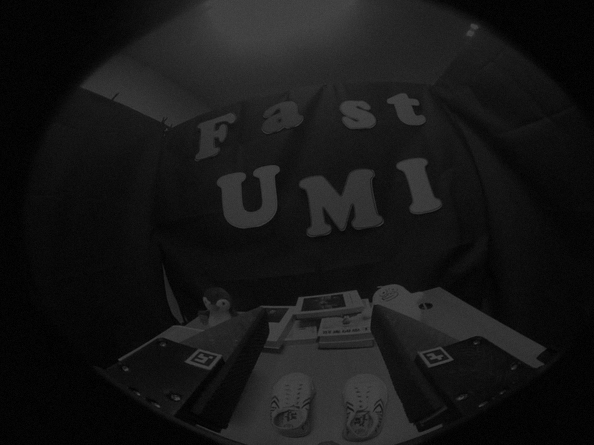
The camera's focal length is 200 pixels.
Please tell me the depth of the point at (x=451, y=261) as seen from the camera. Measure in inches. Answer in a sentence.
The range from the camera to the point at (x=451, y=261) is 29.6 inches.

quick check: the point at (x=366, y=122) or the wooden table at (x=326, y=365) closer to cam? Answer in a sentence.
Checking the point at (x=366, y=122) against the wooden table at (x=326, y=365), the one with less depth is the wooden table at (x=326, y=365).

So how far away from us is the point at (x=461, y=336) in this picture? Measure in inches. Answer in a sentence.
In camera coordinates, the point at (x=461, y=336) has a depth of 13.0 inches.

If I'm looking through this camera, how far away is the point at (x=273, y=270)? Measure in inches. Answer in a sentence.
Looking through the camera, the point at (x=273, y=270) is about 38.4 inches away.

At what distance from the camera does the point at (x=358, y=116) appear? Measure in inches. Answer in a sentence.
Along the camera's viewing axis, the point at (x=358, y=116) is 36.5 inches out.

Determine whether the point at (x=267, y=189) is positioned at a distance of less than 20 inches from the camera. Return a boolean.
False

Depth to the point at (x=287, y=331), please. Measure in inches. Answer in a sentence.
The distance between the lens and the point at (x=287, y=331) is 23.0 inches.

